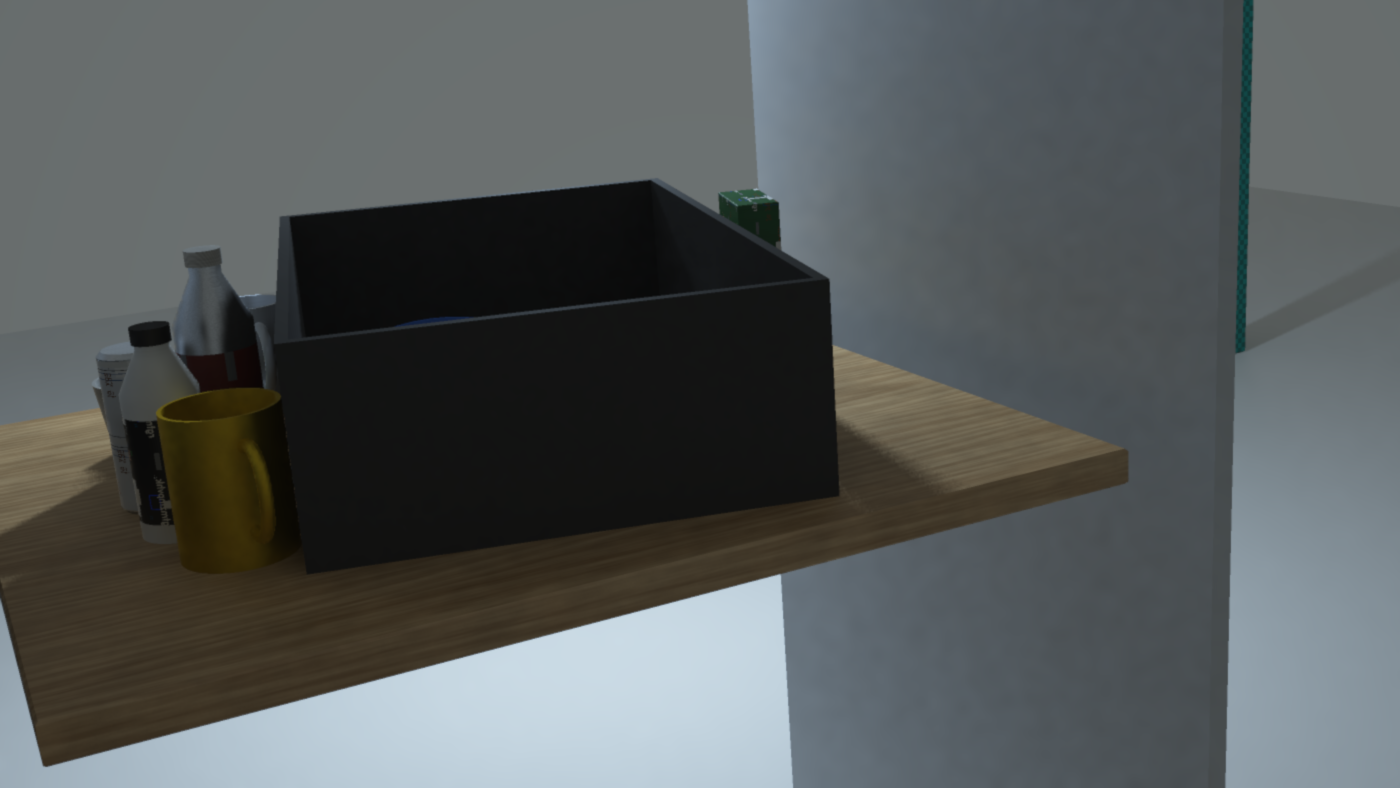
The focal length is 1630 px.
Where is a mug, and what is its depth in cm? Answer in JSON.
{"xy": [229, 480], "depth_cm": 115.7}
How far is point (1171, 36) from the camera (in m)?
1.297
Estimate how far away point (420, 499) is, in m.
1.167
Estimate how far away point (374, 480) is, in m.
1.156
